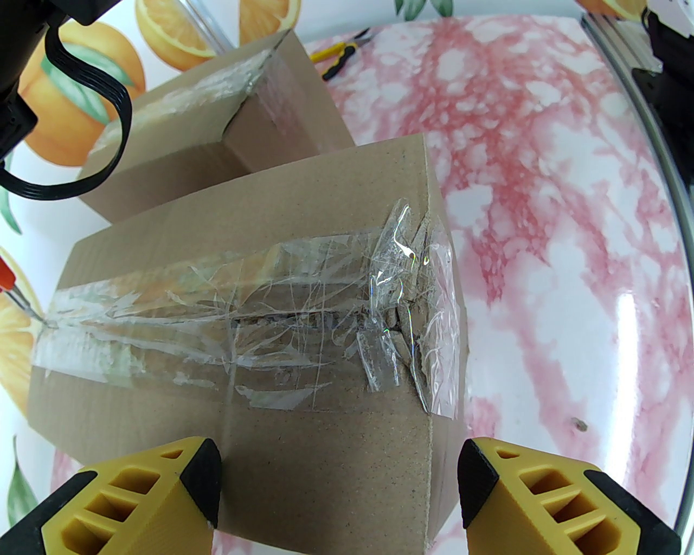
[request] If I drew a straight line from pixel (217, 325) to pixel (98, 386), how long would it be?
a: 7.5 cm
b: 15.1 cm
[reply] a
[request] From where this photo was taken, how far away is pixel (374, 155)?
a: 17.8 cm
b: 25.6 cm
c: 12.4 cm
[reply] c
[request] Is pixel (344, 71) further back in the scene than pixel (561, 313)?
a: Yes
b: No
[reply] a
[request] Need the closer of pixel (98, 386) and pixel (161, 469) to the camera.
a: pixel (161, 469)
b: pixel (98, 386)
[reply] a
[request] How far into the scene is pixel (586, 93), counting from the camera?
a: 29.2 cm
b: 9.8 cm
c: 16.9 cm
[reply] a
